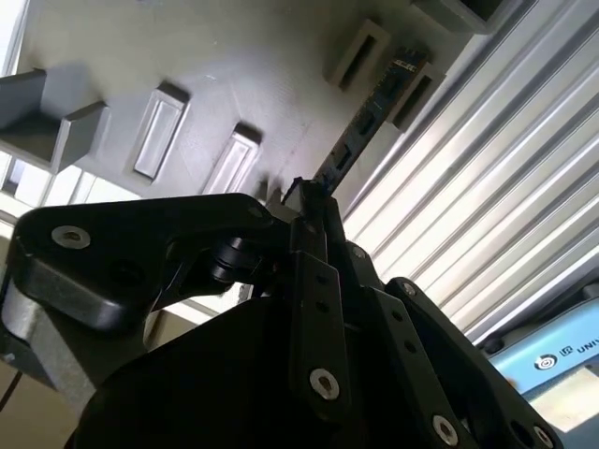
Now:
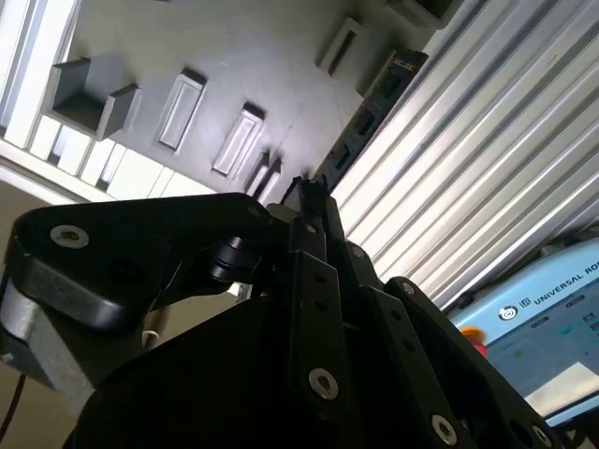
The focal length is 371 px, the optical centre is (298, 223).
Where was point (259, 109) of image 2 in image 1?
[255, 131]
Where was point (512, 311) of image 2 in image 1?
[550, 360]
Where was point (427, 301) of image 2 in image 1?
on the gripper
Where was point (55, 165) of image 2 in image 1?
[12, 195]
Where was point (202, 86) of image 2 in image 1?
[184, 104]
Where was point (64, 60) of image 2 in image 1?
[13, 72]
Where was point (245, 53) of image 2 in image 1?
[237, 64]
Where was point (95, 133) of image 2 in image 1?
[50, 164]
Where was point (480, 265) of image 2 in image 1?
[512, 304]
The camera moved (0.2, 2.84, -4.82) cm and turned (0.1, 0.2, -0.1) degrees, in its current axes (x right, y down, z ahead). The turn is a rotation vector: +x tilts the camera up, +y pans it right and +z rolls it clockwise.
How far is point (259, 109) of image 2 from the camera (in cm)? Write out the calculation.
In image 1: (255, 131)
Lens distortion: small
With the camera's turn undone = (255, 131) rotated by (-0.1, -0.2, 0.1) degrees = (254, 132)
Disparity in y = 132 - 109 = 23 px
Pixels from centre = 132 - 223 = -91 px
Depth = (focal length · move down - pixels from centre · move ahead) / disparity = (371 · 2.84 - (-91) · (-4.82)) / 23 = (1053.64 - 438.62) / 23 = 615.02 / 23 = 26.7 cm
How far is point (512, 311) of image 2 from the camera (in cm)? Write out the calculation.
In image 1: (550, 360)
Lens distortion: small
With the camera's turn undone = (550, 360) rotated by (-0.1, -0.2, 0.1) degrees = (548, 361)
Disparity in y = 361 - 311 = 50 px
Pixels from centre = 361 - 223 = 138 px
Depth = (focal length · move down - pixels from centre · move ahead) / disparity = (371 · 2.84 - 138 · (-4.82)) / 50 = (1053.64 - (-665.16)) / 50 = 1718.8 / 50 = 34.4 cm
